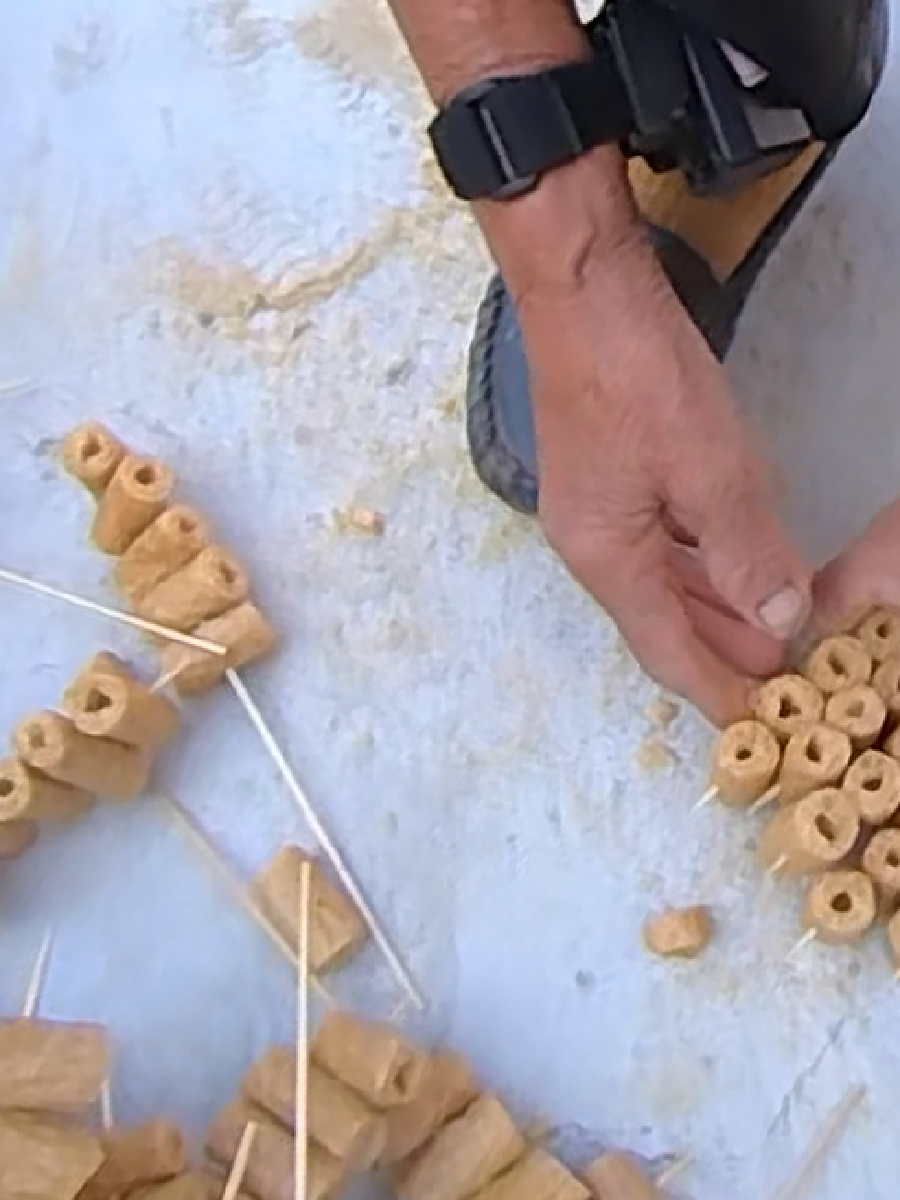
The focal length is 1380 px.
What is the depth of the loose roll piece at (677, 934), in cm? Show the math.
Edge pixels: (642, 931), (713, 931)
Actual span ≈ 2.2 cm
Span in pixels = 713 - 642 = 71 px
Distance = focal length * actual span / span in pixels = 1380 * 2.2 / 71 = 42.8 cm
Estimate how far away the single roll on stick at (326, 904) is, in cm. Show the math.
Edge pixels: (273, 855), (348, 958)
Actual span ≈ 4.0 cm
Span in pixels = sqrt((348 - 273)^2 + (958 - 855)^2) = 127 px
Distance = focal length * actual span / span in pixels = 1380 * 4.0 / 127 = 43.5 cm
